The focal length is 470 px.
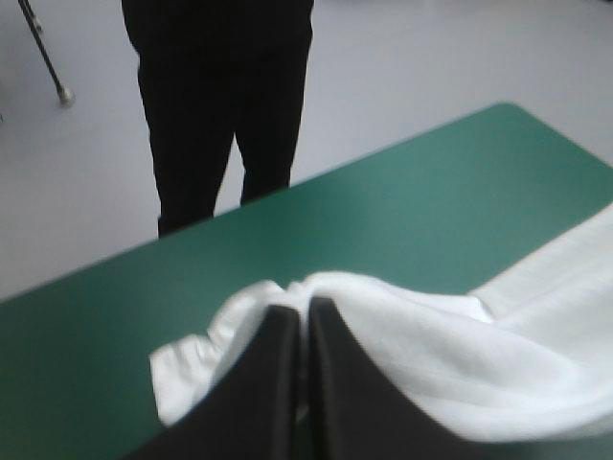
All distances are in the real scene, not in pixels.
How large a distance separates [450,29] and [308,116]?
1120 millimetres

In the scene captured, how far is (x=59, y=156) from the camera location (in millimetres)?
2226

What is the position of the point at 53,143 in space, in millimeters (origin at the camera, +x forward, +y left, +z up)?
(2299, 1199, 304)

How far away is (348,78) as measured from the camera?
2401 millimetres

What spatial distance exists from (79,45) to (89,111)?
2.497 ft

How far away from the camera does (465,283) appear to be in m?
0.628

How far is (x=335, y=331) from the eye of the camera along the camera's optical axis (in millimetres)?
96

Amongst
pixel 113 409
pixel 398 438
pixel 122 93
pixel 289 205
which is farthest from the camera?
pixel 122 93

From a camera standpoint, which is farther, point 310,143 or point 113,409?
point 310,143

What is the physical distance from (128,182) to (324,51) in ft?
4.135

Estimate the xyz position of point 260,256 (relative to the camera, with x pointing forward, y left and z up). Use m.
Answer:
(0.679, 0.061, -0.072)

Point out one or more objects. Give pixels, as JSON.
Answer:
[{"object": "cloth", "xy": [431, 356]}]

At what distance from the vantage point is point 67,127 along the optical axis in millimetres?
2380

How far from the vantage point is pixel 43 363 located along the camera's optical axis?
0.582m

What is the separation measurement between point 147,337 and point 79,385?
0.291ft

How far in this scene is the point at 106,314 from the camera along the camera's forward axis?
625mm

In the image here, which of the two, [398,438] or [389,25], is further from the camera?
[389,25]

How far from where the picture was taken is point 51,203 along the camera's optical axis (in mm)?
2007
